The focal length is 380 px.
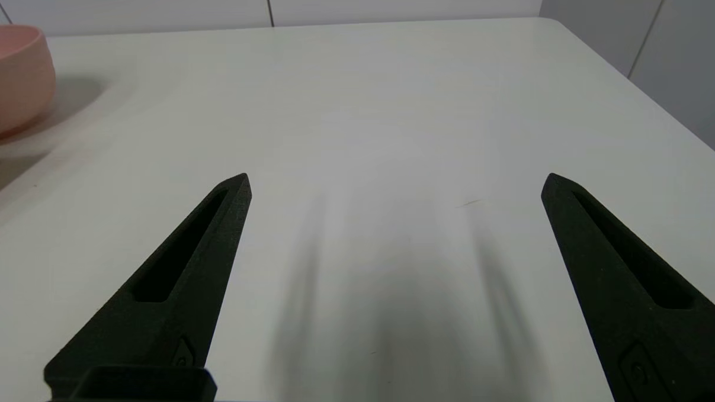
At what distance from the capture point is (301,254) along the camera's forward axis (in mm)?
232

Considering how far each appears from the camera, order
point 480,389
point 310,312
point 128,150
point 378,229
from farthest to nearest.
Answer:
point 128,150 > point 378,229 > point 310,312 > point 480,389

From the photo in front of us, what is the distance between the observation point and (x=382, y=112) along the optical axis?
1.197 feet

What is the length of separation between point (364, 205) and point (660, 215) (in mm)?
189

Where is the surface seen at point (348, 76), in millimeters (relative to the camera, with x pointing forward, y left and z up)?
(435, 11, 141)

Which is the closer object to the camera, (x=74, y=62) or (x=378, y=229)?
(x=378, y=229)

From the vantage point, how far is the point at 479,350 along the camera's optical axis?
0.178 m

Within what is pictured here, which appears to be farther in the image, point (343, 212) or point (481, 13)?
point (481, 13)

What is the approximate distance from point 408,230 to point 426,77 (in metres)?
0.242

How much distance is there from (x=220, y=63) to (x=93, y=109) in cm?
15.8

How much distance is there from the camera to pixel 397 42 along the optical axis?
1.697ft

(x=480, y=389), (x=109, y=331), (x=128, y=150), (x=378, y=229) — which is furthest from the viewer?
(x=128, y=150)

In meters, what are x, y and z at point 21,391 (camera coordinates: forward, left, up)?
(0.178, 0.156, -0.088)

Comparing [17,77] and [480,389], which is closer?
[480,389]

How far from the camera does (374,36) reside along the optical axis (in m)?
0.540

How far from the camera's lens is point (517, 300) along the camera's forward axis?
19.8 centimetres

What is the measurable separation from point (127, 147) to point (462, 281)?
31.2 centimetres

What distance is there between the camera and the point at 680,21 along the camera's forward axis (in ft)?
1.919

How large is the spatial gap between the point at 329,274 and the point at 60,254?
176mm

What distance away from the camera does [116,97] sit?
42.9cm

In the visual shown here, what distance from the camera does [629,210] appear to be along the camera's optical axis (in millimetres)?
245

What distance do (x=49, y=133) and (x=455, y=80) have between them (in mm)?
414

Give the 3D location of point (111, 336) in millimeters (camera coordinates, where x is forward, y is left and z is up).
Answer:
(71, 46, -25)
